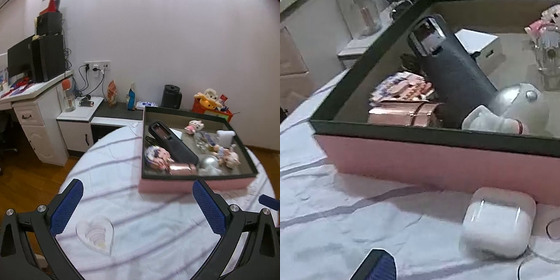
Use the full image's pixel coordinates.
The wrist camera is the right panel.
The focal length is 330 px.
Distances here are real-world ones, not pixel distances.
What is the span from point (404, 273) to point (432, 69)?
0.593ft

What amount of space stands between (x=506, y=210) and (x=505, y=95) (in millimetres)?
78

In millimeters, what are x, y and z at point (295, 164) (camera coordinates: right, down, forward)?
(-128, 22, 318)

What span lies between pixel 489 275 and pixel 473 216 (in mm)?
38

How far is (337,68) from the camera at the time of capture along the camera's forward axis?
1.198 metres

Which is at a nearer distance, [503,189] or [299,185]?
[503,189]

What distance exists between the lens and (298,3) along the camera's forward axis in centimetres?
98.9

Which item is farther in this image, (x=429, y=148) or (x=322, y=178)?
(x=322, y=178)

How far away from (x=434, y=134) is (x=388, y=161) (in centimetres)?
5.5

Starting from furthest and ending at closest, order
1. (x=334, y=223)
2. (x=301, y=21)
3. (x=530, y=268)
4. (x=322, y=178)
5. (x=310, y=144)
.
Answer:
(x=301, y=21) > (x=310, y=144) > (x=322, y=178) > (x=334, y=223) > (x=530, y=268)

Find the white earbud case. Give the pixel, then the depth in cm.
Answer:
(498,229), 18.4 cm

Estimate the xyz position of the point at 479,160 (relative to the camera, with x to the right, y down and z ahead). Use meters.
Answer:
(0.036, 0.012, 0.197)

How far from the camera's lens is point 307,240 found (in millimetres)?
248

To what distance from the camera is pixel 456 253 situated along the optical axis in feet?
0.658

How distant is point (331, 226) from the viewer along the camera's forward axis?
251mm

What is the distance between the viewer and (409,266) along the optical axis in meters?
0.205

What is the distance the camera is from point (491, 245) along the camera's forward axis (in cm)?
18.5

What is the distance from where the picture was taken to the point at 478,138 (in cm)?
18.6
